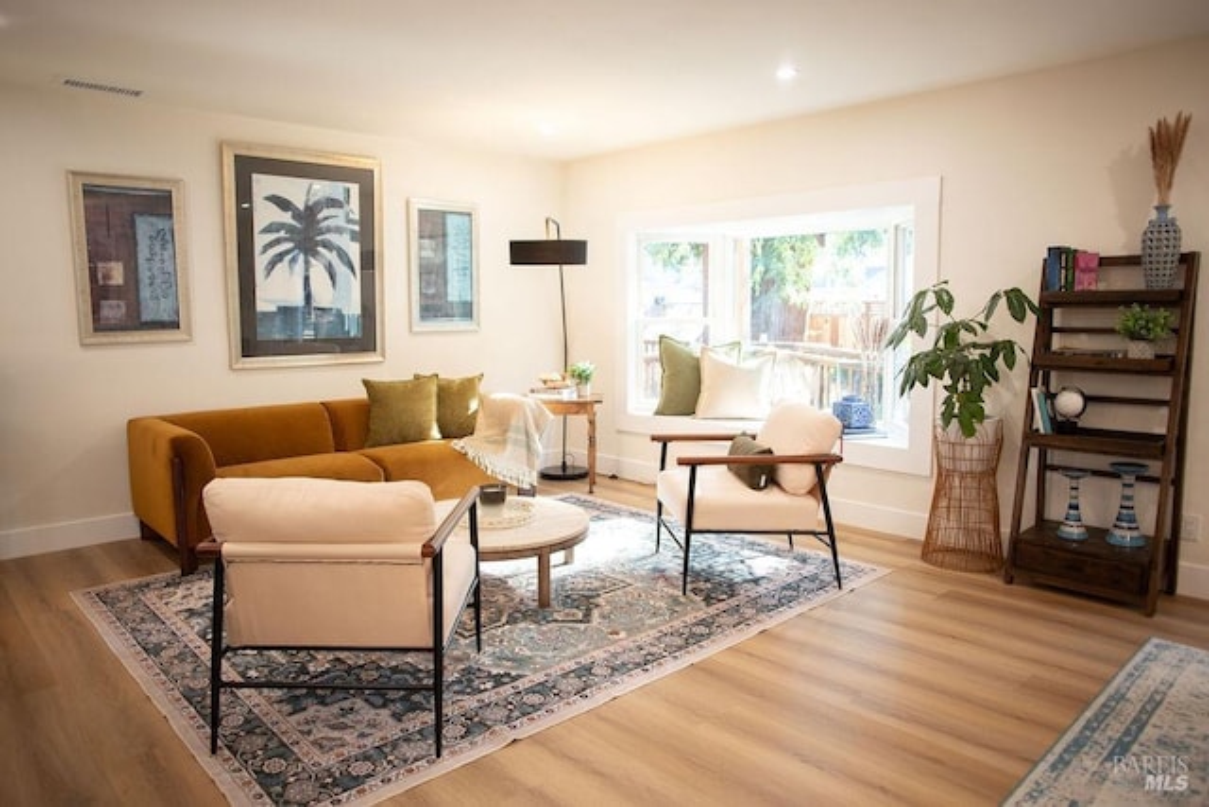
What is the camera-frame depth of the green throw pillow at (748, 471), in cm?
430.1
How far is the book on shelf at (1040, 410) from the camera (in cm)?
410.5
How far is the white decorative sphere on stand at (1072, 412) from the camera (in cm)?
406.6
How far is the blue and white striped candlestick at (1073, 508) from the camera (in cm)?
408.6
